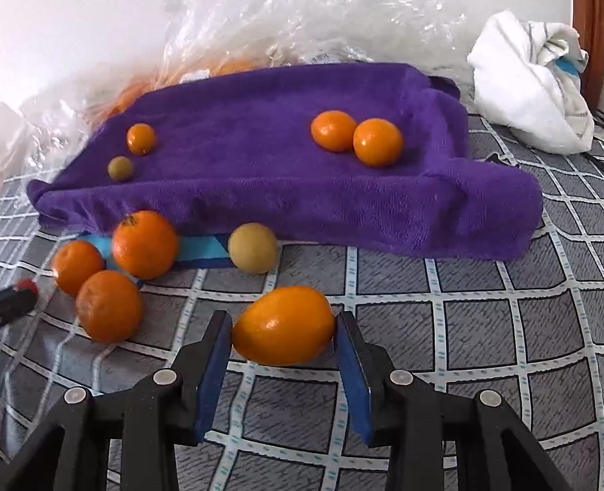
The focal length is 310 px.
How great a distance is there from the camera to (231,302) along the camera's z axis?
15.6 cm

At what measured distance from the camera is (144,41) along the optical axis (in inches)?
15.22

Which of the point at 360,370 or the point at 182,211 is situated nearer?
the point at 360,370

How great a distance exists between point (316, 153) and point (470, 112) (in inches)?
6.85

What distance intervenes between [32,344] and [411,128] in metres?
0.334

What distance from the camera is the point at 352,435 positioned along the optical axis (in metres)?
0.105

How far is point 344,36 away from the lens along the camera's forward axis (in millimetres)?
312

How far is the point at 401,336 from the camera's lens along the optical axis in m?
0.130

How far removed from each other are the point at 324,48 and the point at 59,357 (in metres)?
0.390

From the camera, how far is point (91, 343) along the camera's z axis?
14.5 cm

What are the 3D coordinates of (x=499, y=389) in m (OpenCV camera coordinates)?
(0.088, 0.063, 0.103)

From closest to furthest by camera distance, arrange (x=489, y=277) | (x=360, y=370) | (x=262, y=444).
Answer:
1. (x=360, y=370)
2. (x=262, y=444)
3. (x=489, y=277)

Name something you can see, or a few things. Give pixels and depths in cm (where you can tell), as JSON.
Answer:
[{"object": "purple towel", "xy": [291, 181], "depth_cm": 15.7}, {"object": "white cloth", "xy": [531, 96]}]

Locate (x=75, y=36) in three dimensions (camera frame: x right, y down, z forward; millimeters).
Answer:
(-425, -401, 359)

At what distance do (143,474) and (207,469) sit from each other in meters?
0.075

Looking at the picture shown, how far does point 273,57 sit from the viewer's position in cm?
33.2

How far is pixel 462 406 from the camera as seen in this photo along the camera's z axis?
0.070m
